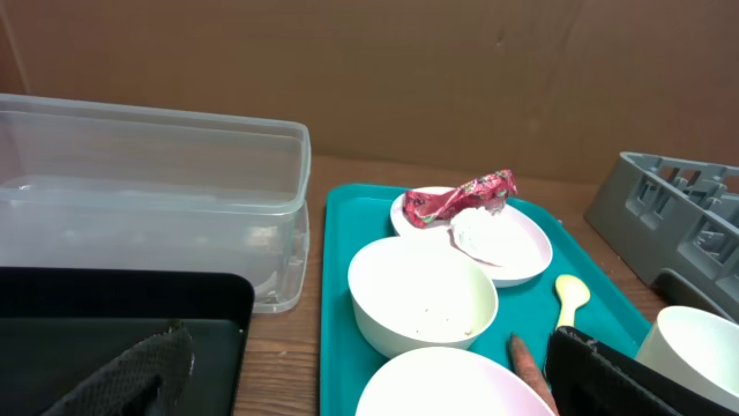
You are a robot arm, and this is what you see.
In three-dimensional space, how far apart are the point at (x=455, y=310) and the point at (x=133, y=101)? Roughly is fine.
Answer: 575 millimeters
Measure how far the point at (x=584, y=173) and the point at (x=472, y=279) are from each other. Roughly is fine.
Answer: 460 millimeters
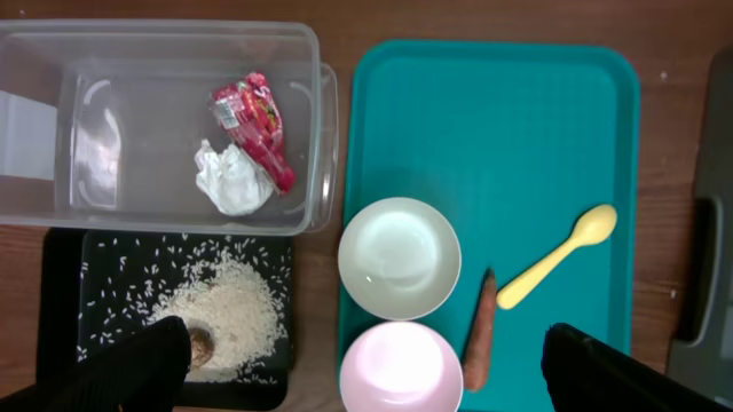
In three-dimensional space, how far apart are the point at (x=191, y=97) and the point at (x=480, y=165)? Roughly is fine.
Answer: 336 millimeters
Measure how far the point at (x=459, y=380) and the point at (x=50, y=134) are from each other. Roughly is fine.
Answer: 505 millimeters
